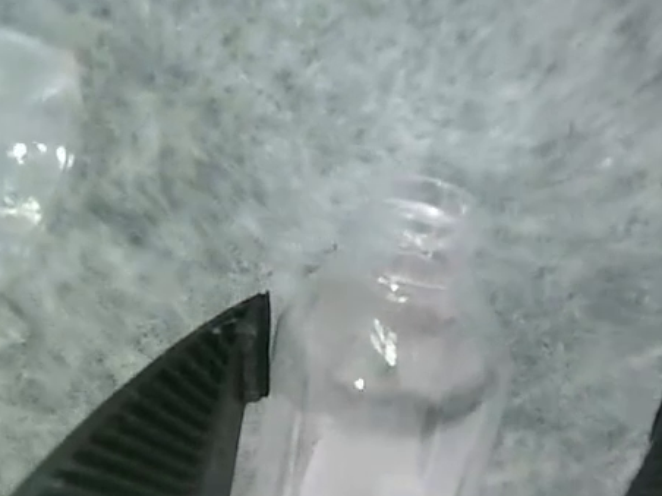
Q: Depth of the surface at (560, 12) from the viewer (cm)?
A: 11.1 centimeters
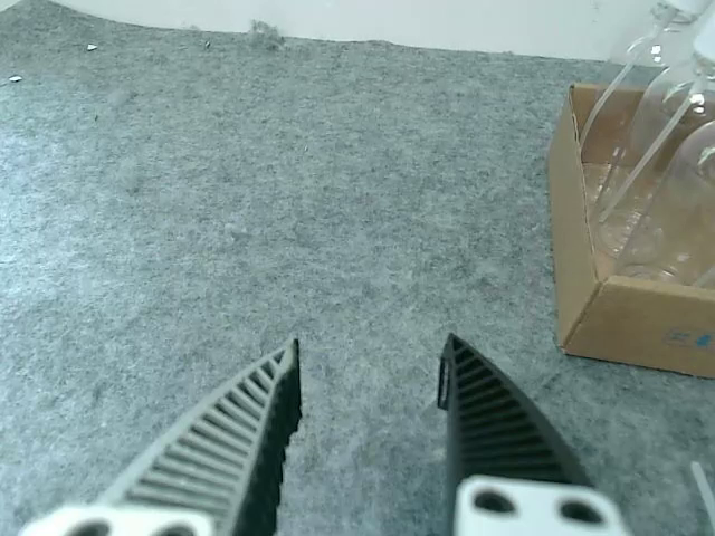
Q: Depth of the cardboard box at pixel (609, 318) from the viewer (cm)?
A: 21.7 centimeters
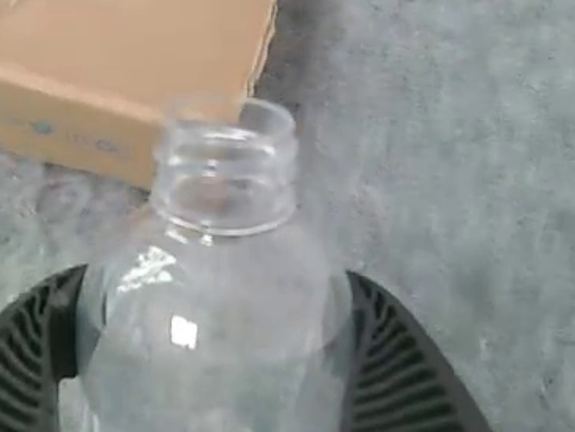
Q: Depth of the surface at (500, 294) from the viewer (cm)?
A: 27.4 centimeters
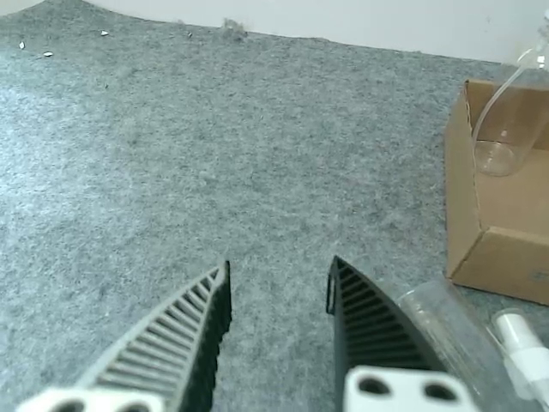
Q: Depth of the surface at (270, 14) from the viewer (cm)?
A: 48.3 centimeters
